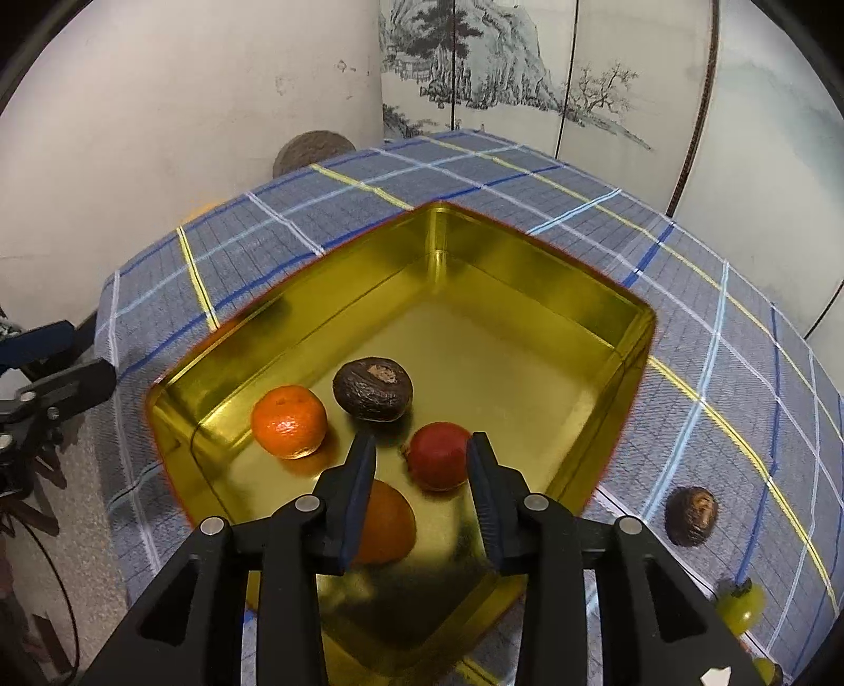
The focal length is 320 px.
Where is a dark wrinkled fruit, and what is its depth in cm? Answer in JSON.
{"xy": [373, 389], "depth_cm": 15.2}
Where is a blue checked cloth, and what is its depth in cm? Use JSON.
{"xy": [692, 429], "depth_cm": 15.8}
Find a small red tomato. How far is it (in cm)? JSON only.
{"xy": [435, 456], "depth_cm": 13.2}
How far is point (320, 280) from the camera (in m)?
0.186
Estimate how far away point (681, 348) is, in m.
0.201
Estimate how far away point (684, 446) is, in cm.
15.1
